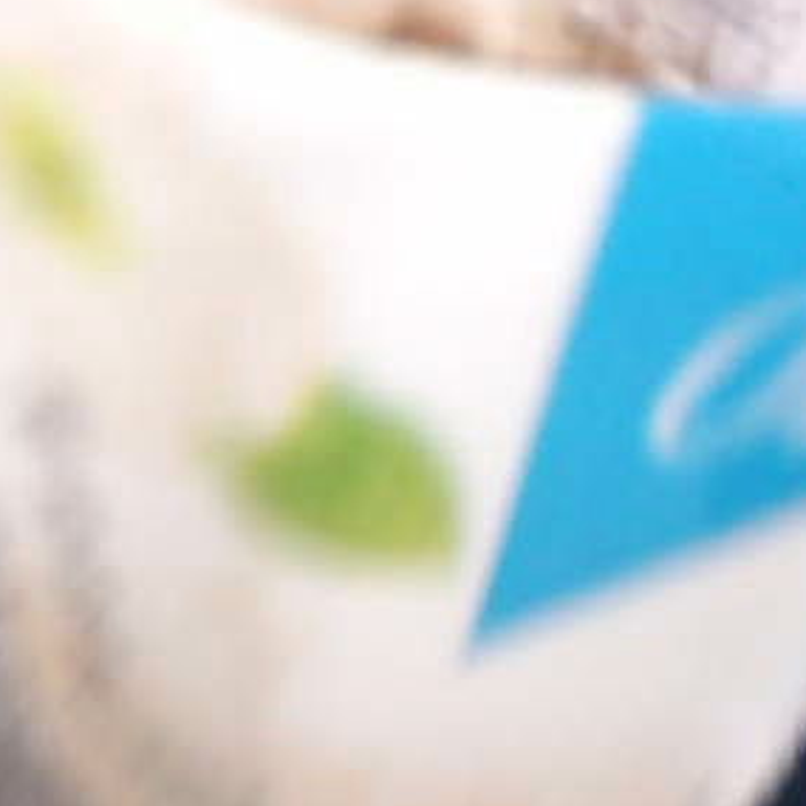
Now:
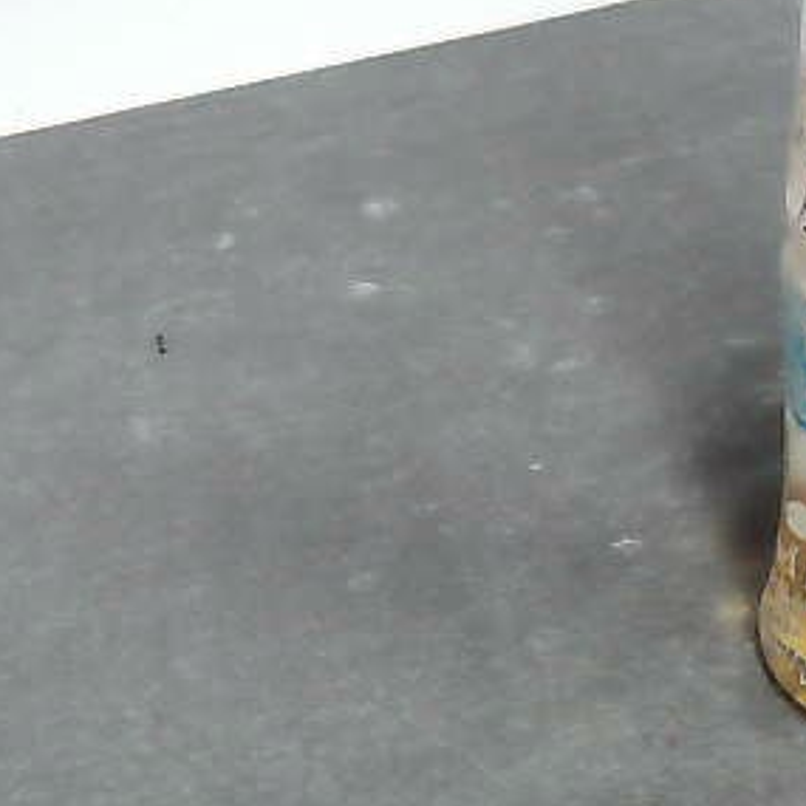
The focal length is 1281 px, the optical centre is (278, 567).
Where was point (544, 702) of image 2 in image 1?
out of view
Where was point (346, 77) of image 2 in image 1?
out of view
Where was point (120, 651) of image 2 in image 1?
out of view
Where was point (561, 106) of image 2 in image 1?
out of view
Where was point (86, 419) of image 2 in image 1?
out of view
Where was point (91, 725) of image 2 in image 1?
out of view
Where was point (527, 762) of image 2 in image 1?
out of view
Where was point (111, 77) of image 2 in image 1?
out of view
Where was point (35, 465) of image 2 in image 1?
out of view
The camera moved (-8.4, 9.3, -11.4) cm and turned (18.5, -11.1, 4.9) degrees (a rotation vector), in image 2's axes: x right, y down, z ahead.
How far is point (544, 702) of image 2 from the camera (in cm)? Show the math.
In image 1: out of view, so can't triangulate
Depth by eye ≈ 28.6 cm
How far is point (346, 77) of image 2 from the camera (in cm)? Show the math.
In image 1: out of view, so can't triangulate
Depth by eye ≈ 65.1 cm
